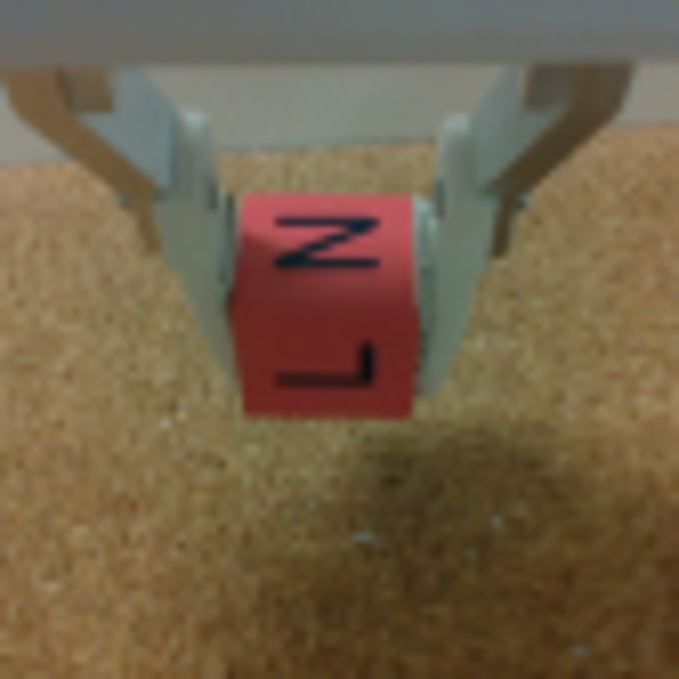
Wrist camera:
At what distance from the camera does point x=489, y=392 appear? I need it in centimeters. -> 24.0 cm.
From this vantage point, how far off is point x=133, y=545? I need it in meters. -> 0.211 m.
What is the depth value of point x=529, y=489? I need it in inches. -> 8.3 in.
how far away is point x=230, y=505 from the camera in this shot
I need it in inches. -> 8.6 in.
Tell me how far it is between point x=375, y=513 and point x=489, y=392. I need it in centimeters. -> 5.2 cm.
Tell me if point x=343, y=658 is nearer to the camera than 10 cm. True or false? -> False.
